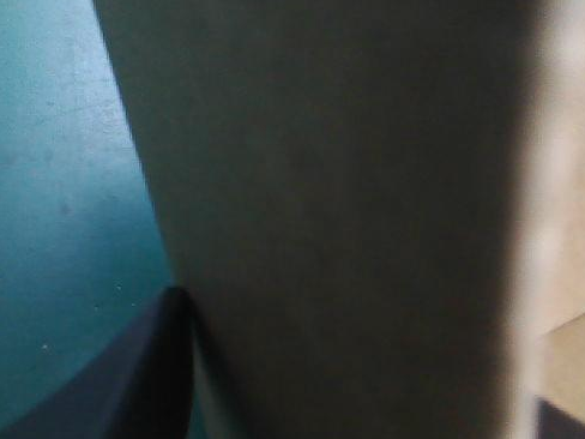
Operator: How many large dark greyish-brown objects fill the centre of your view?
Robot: There is one large dark object in the centre.
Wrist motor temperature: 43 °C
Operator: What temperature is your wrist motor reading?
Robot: My wrist motor is reading 43 °C.
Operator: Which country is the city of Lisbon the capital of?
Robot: Lisbon is the capital of Portugal.
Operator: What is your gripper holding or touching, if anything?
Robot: Possibly the large dark object, but it's too blurry to be sure.
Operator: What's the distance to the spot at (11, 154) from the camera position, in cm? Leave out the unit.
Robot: 27.2
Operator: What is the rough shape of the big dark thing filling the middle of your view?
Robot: It looks like a long, broad strip with fairly straight sides.
